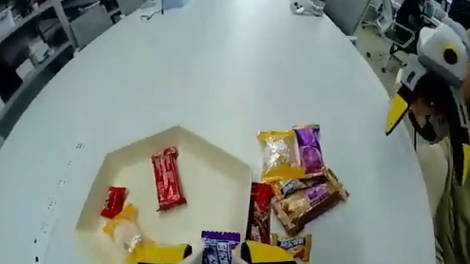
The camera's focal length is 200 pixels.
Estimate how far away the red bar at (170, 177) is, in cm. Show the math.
Physical size ~ 2.8 cm
Edge pixels: (155, 180), (179, 176)
Size in the image = sqrt((179 - 155)**2 + (180 - 176)**2) = 24 px
Distance = focal length * physical size / size in the image = 200 * 2.8 / 24 = 23.3 cm
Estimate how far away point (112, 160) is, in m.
0.247
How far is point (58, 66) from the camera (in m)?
1.561
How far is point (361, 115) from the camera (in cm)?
25.7
